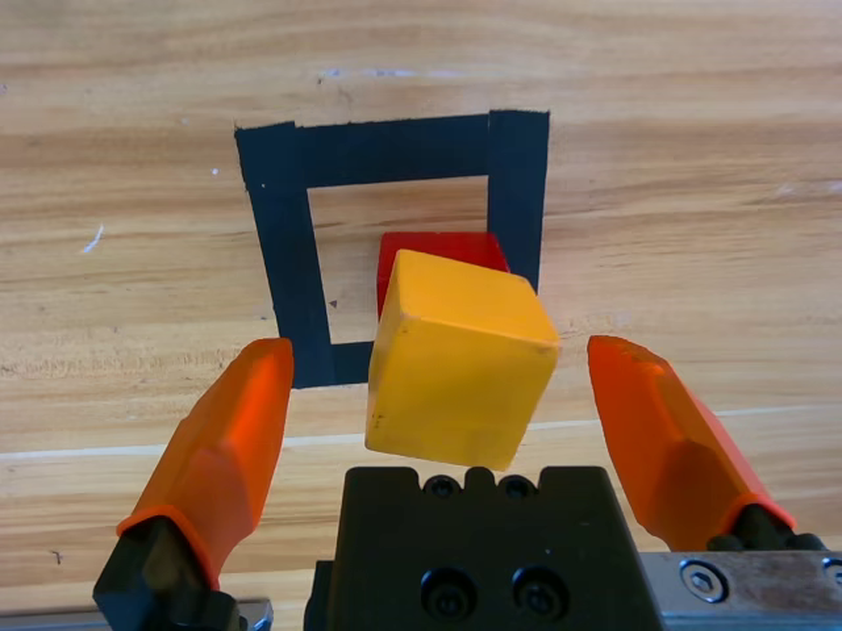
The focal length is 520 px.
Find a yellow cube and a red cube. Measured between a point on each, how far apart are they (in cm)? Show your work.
Yellow cube: pixel (466, 345), depth ≈ 11.5 cm
Red cube: pixel (478, 249), depth ≈ 17.6 cm
Difference in the image plane ≈ 3.2 cm
Depth difference = 17.6 - 11.5 = 6.1 cm
Straight-line distance = √(difference in the image plane² + depth difference²) = √(3.2² + 6.1²) = 6.9 cm
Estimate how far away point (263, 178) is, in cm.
17.3
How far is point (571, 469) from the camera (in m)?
0.083
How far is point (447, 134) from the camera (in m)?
0.169
